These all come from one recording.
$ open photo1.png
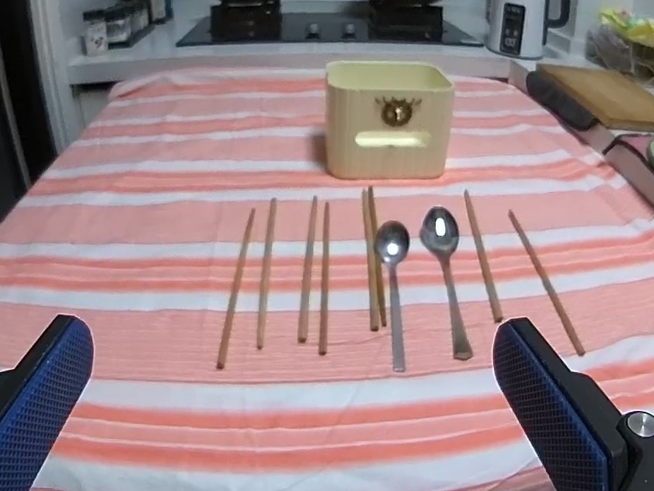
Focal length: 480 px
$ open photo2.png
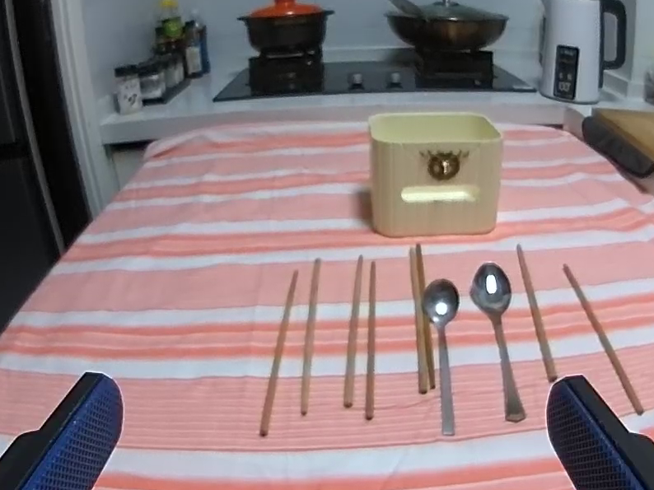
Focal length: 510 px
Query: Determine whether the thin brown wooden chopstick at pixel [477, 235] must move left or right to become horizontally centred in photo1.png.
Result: left
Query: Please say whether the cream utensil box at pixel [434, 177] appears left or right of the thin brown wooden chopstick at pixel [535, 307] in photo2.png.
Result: left
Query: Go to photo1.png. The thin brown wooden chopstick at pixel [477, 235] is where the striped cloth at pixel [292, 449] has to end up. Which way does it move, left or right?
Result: right
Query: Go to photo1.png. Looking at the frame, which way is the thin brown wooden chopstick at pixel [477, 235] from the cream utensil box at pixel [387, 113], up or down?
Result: down
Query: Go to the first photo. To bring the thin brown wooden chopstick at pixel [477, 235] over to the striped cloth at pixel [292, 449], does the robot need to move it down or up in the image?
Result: down
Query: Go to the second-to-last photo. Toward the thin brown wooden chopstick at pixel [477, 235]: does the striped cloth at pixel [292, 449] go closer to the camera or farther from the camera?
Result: farther
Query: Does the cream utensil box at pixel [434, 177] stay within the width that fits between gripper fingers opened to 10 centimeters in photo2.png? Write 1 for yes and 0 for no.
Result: 0
